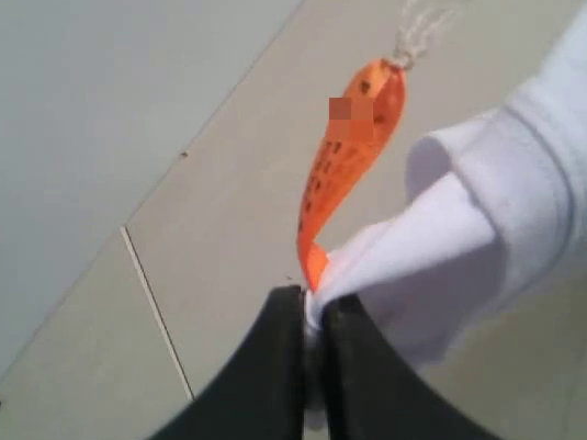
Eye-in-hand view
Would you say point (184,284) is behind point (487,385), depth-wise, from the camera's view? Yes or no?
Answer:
yes
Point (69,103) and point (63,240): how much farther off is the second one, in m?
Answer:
Point (63,240) is 0.131 m farther back.
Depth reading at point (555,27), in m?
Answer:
Point (555,27) sits about 0.363 m away.
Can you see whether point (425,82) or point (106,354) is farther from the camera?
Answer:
Point (106,354) is the farther one.
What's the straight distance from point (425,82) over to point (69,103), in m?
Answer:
roughly 0.314 m
